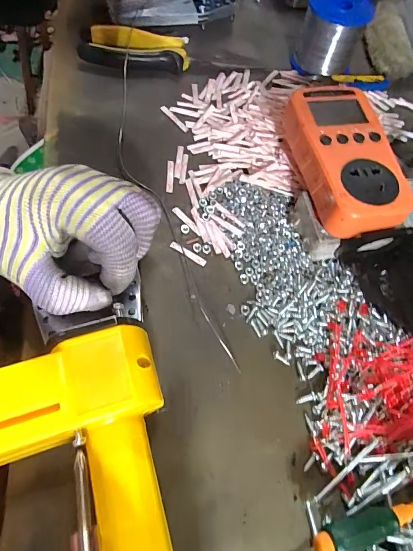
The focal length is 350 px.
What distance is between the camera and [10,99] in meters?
1.274

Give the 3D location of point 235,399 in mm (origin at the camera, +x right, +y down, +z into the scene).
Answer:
(20, 85, 249)

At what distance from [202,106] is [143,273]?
185 mm

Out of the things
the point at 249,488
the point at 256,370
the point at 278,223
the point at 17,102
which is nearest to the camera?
the point at 249,488

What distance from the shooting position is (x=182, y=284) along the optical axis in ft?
0.906

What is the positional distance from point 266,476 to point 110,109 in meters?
0.334

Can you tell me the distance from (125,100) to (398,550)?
0.411 meters

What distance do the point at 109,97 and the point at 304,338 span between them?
29.0 centimetres

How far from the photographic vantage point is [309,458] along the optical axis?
0.238 m

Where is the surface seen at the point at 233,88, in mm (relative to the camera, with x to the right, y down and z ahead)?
(28, -195, 352)

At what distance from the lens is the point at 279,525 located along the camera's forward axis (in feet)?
0.738

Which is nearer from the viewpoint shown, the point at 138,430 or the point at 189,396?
the point at 138,430

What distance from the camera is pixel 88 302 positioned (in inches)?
8.40

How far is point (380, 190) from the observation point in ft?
0.793

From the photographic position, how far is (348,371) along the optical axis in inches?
10.04

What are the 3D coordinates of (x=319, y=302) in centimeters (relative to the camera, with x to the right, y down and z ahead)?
(8.6, 1.9, 26.7)

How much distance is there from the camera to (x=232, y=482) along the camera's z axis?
0.229m

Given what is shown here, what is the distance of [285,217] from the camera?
29.6cm

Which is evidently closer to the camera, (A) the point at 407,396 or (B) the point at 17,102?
(A) the point at 407,396

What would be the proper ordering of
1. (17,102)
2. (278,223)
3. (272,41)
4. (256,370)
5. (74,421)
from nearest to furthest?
(74,421), (256,370), (278,223), (272,41), (17,102)

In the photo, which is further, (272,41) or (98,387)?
(272,41)

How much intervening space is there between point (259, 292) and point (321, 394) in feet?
0.275

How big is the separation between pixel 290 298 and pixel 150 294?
10.7cm
